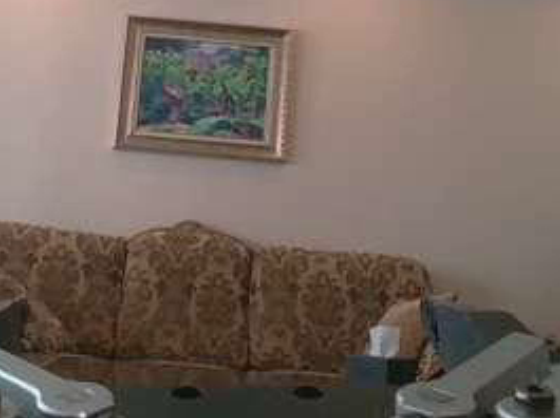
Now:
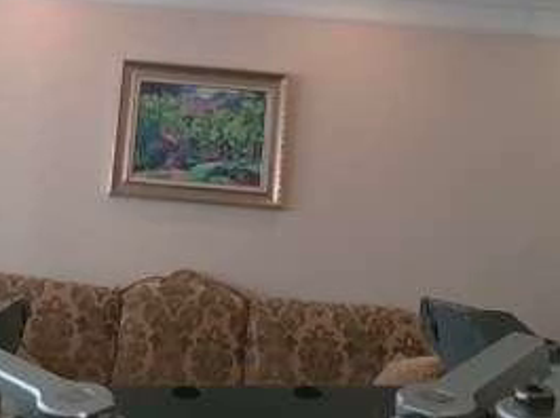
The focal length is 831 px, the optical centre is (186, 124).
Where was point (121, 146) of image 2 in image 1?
[125, 101]
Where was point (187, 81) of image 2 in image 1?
[190, 36]
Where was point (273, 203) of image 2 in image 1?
[276, 156]
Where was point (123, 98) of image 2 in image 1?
[128, 53]
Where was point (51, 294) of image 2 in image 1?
[57, 242]
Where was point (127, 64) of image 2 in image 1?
[132, 20]
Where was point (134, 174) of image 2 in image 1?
[138, 127]
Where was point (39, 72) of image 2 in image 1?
[44, 28]
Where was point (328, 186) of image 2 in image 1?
[331, 140]
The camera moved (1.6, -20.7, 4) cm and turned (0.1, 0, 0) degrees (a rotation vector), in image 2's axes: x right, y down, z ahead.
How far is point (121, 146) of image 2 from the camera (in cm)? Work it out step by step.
Same point in image 1: (125, 101)
Lens distortion: small
Corrected for the turn = (125, 101) rotated by (-0.1, 0, 0) degrees = (125, 102)
Parallax in y = 102 - 146 = -44 px
Pixels from centre = 102 - 124 = -22 px
Depth = (focal length * move down - pixels from centre * move ahead) / parallax = (831 * (-20.7) - (-22) * 4) / (-44) = (-17201.7 - (-88)) / (-44) = -17113.7 / (-44) = 388.9 cm
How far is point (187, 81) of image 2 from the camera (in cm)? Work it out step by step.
Same point in image 1: (190, 36)
Lens distortion: small
Corrected for the turn = (190, 36) rotated by (-0.1, 0, 0) degrees = (190, 37)
Parallax in y = 37 - 81 = -44 px
Pixels from centre = 37 - 124 = -87 px
Depth = (focal length * move down - pixels from centre * move ahead) / parallax = (831 * (-20.7) - (-87) * 4) / (-44) = (-17201.7 - (-348)) / (-44) = -16853.7 / (-44) = 383.0 cm
